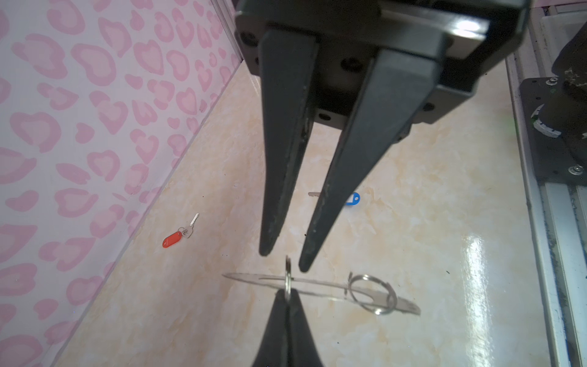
> How far is the red-tagged key laterally from where the fingertips are?
left by 0.234 m
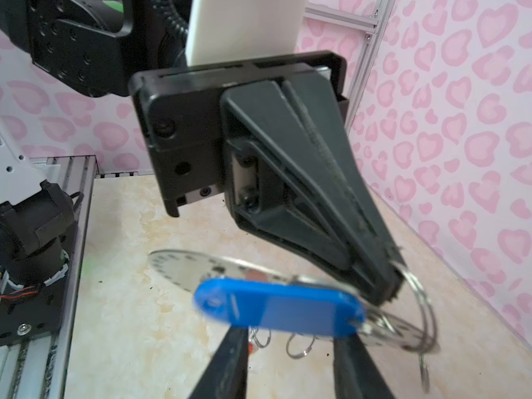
> How far is the blue tag laterally from where the fingertips are?
left by 0.009 m
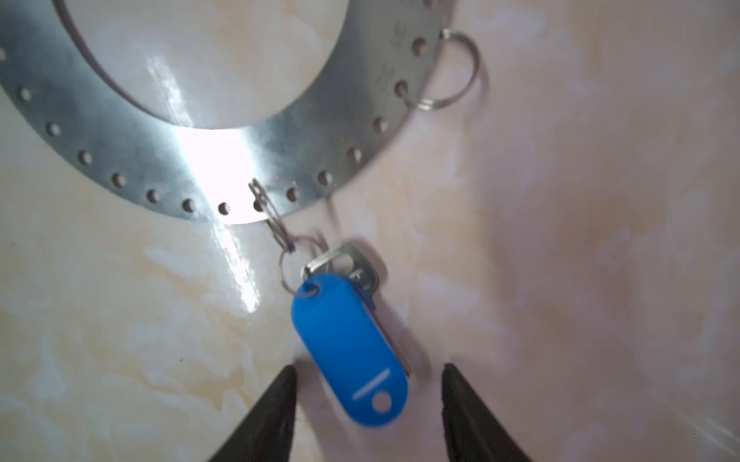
> How far is the blue tag laterally from where the fingertips are?
left by 0.008 m
